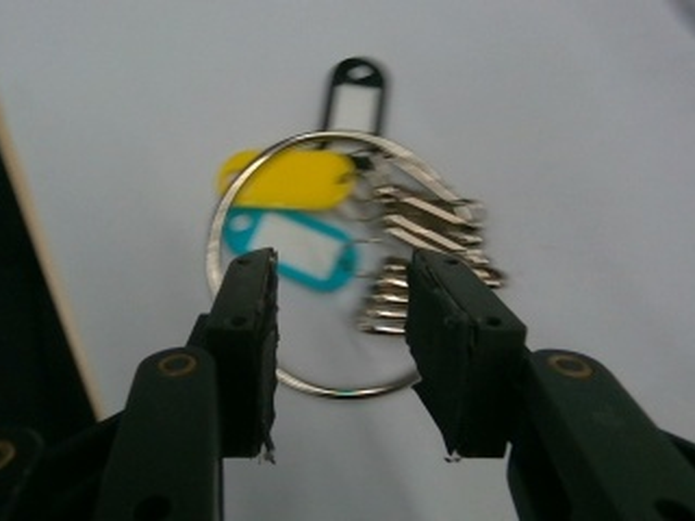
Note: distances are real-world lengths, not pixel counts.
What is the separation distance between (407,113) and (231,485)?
140mm

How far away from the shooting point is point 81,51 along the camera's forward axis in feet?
0.582

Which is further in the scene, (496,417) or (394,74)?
(394,74)

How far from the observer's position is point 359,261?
0.518 feet

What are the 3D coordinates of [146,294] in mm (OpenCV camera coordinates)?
(-69, 12, 157)

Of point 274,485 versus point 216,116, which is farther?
point 216,116

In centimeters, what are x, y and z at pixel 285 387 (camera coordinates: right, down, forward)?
(-2.0, 4.1, 15.2)

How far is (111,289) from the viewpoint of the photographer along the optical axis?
157mm

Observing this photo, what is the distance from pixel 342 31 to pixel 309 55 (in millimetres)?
16

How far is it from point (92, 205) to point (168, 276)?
4.0cm

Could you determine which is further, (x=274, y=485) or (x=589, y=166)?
(x=589, y=166)

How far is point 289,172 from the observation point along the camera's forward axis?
160mm

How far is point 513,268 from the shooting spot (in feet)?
0.536

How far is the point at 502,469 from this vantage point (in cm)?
14.9

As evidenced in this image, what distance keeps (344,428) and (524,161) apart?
0.110m

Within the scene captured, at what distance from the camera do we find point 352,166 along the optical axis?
16.0 centimetres

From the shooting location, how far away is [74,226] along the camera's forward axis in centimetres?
16.2

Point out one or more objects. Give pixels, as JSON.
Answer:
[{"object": "key ring", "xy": [322, 261]}]
